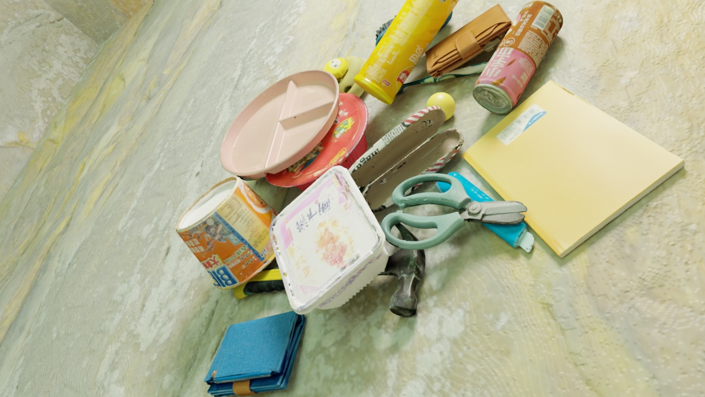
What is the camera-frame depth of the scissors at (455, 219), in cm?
59.0
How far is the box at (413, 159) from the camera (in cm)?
67.3
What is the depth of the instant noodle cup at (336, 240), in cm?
62.4
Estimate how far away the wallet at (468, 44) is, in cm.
74.8
